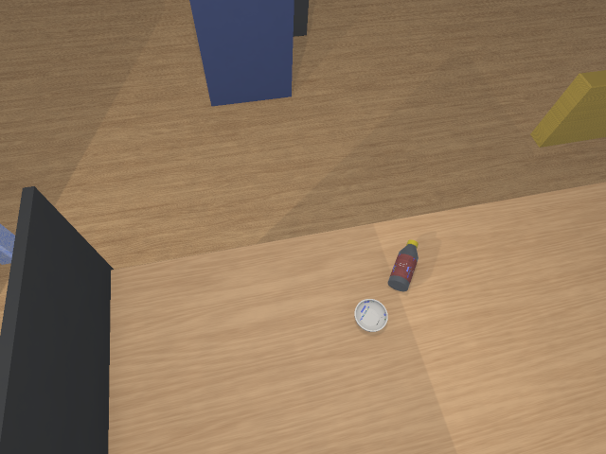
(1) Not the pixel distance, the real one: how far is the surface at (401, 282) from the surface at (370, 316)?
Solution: approx. 116 mm
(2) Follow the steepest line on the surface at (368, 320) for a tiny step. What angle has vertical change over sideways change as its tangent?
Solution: approx. 1 deg
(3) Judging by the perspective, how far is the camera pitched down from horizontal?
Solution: approx. 60 deg
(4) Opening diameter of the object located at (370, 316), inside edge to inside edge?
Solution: approx. 78 mm
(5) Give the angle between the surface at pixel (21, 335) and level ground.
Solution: approx. 90 deg
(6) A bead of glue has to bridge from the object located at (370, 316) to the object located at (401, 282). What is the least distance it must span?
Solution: approx. 60 mm
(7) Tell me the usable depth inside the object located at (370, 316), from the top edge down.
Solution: approx. 21 mm
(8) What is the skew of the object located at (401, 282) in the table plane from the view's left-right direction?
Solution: approx. 65 deg
